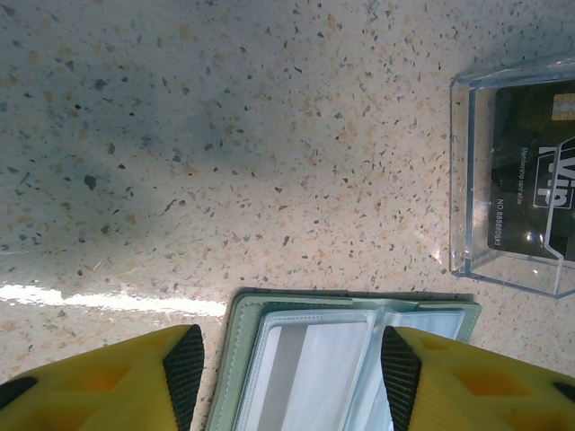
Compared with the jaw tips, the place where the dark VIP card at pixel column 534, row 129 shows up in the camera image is higher.
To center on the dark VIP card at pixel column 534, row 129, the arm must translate right.
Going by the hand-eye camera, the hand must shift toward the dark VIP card up.
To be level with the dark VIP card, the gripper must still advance 93 millimetres.
